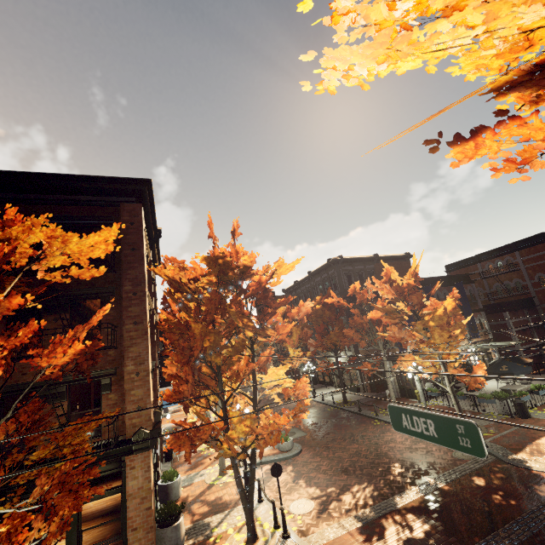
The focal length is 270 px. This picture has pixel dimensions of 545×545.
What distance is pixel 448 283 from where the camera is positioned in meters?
25.8

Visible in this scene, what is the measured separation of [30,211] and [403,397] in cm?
2773

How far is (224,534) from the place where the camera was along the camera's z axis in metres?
9.91

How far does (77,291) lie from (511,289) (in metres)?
38.9

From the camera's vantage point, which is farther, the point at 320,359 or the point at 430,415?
the point at 320,359

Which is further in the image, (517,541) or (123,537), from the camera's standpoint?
(123,537)

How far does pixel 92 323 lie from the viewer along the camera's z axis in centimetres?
601

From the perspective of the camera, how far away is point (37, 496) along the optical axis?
5492 mm

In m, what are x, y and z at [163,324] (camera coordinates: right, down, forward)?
(-8.32, 4.01, 20.89)

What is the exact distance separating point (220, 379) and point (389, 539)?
24.0ft

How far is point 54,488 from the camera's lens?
530 centimetres

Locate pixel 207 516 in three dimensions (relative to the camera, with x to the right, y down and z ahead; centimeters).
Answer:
(-267, 1000, 1116)

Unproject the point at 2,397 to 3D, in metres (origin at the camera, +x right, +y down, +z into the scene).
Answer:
(-8.72, 4.03, 8.81)

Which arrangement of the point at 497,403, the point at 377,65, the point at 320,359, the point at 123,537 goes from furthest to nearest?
the point at 320,359 → the point at 497,403 → the point at 123,537 → the point at 377,65

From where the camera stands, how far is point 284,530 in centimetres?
922

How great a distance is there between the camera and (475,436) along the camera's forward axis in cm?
374

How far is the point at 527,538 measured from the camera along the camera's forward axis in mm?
7793

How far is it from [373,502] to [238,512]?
535cm

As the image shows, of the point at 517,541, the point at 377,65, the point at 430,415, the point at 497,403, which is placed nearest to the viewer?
the point at 377,65

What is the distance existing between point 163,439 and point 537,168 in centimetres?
2772

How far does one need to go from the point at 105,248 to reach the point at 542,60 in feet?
27.8

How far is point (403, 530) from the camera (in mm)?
8820

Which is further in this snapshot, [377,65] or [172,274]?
[172,274]
